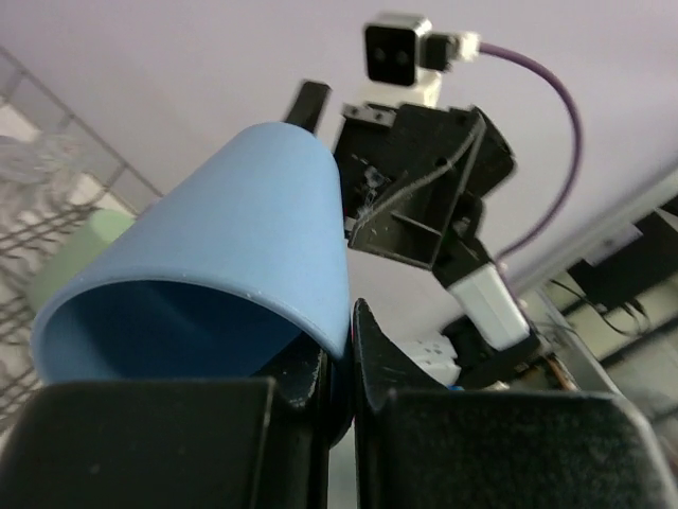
Question: Give me the depth of the surface at <482, 19>. Use centimetres.
Answer: 63.7 cm.

Question: Work out which of the surface at <166, 311> and the surface at <309, 370> is closer to the camera.
Answer: The surface at <309, 370>.

Question: For this image, determine the depth of the surface at <531, 282>. Use centimetres.
Answer: 80.5 cm.

Question: what is distance of the surface at <233, 311> to the camera
Use centimetres.
Answer: 16.7 cm.

Question: Work out how far the surface at <247, 92> is from the camera's viewpoint. Use centimetres.
Answer: 70.4 cm.

